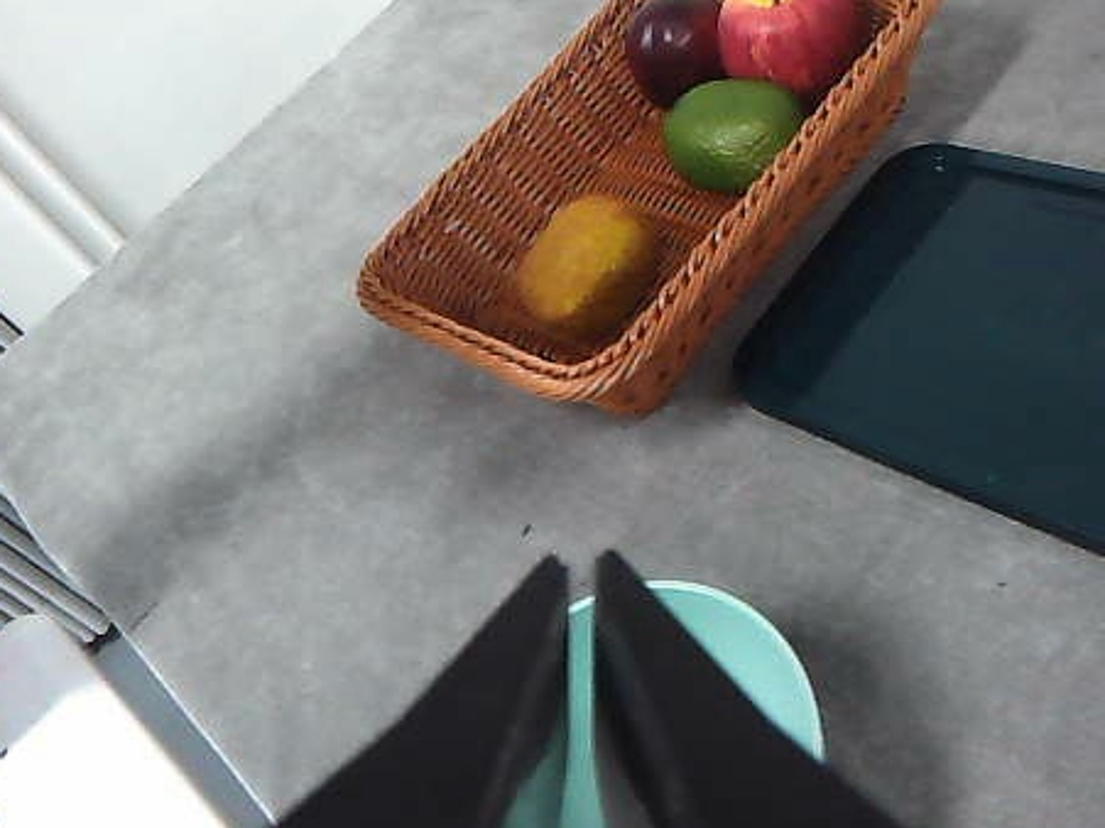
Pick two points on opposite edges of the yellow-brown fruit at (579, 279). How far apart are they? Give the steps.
Physical span ≈ 7.0 cm
Opposite edges: (547, 326), (633, 204)
Span in the image = sqrt((633 - 547)^2 + (326 - 204)^2) = 149 px
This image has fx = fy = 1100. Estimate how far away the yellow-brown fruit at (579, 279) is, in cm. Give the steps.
Distance from the camera = focal length * physical span / span in the image = 1100 * 7.0 / 149 = 51.7 cm
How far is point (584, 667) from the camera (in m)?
0.384
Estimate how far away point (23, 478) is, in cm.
67.5
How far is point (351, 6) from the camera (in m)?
1.609
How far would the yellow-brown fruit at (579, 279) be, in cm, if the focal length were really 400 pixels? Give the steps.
Distance from the camera = focal length * physical span / span in the image = 400 * 7.0 / 149 = 18.8 cm
